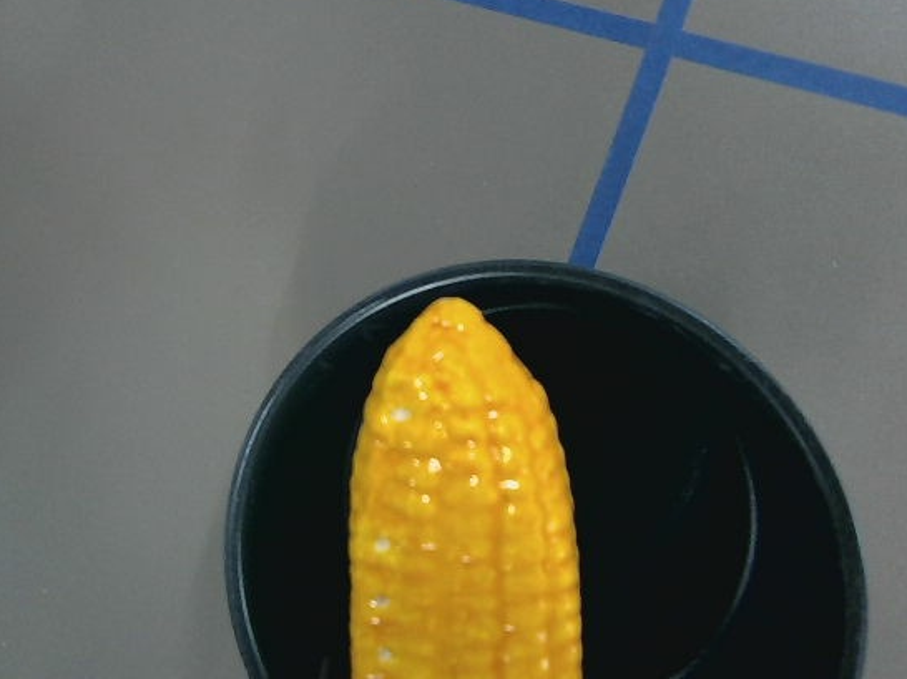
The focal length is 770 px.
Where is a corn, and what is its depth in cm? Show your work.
Pixel: (462, 513)
Endpoints: (351, 488), (568, 488)
Apparent size = 568 - 351 = 217 px
Actual size ~ 5.5 cm
Depth = focal length * actual size / apparent size = 770 * 5.5 / 217 = 19.5 cm
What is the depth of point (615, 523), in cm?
28.2
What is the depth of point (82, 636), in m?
0.341
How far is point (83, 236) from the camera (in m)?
0.351
